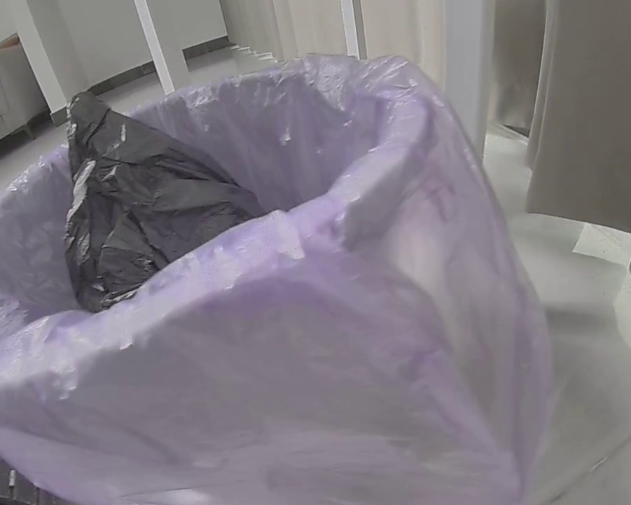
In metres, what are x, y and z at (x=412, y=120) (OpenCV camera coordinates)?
(0.029, -0.042, 0.111)

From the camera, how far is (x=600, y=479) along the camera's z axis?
191 mm

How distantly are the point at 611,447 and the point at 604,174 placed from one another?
0.297m

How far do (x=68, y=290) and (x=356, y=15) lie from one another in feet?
2.050

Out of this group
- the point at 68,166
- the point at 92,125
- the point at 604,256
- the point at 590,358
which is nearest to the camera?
the point at 92,125

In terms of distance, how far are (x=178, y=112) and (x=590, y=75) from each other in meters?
0.376

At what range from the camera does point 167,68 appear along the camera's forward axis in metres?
0.404

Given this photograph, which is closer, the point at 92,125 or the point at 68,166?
the point at 92,125

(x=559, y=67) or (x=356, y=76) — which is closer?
(x=356, y=76)

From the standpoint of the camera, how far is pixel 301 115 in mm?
219

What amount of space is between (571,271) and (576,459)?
230 mm

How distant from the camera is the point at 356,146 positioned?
7.48 inches

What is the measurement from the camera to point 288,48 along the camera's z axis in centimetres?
136.7

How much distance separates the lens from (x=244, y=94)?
23.5cm

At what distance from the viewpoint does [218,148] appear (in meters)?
0.247

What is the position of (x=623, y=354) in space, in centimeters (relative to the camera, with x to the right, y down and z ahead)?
(29.9, 8.6, 26.6)

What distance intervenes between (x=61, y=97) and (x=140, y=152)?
2.496 m

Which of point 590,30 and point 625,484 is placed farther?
point 590,30

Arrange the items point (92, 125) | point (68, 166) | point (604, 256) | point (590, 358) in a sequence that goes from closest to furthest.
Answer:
point (92, 125) < point (68, 166) < point (590, 358) < point (604, 256)

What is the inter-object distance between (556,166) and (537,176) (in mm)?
27

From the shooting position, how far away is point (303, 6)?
42.49 inches

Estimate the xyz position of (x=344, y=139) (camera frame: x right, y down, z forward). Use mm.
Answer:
(15, -61, 197)

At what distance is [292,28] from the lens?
1.289 metres
